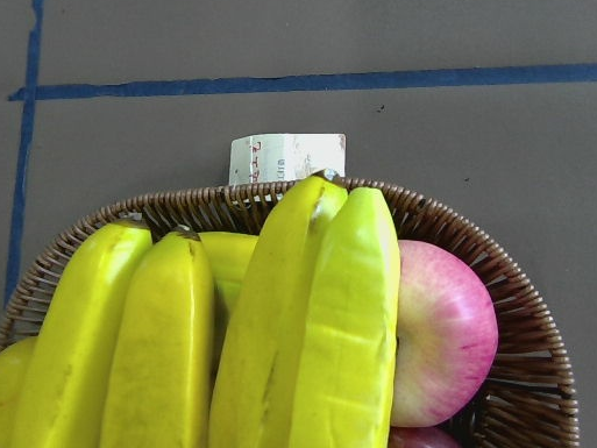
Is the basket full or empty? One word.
Full
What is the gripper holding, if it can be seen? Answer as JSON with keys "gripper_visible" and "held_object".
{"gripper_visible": false, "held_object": null}
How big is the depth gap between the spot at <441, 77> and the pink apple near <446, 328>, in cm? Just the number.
9.0
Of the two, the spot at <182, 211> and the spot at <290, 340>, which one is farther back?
spot at <182, 211>
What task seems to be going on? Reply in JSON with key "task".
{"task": "picking fruit from or placing fruit in a basket"}
